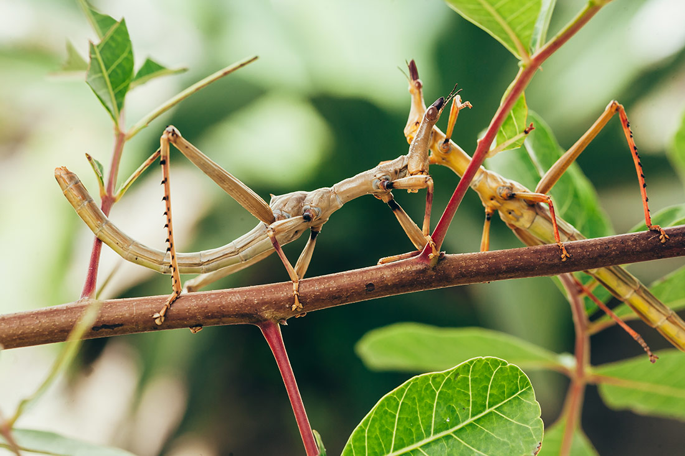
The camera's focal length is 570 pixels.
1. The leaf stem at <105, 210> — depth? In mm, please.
~107 mm
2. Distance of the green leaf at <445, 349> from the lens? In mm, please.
~151 mm
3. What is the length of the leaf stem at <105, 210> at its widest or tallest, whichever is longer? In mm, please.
~35 mm
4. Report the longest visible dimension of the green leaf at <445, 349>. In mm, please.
~54 mm
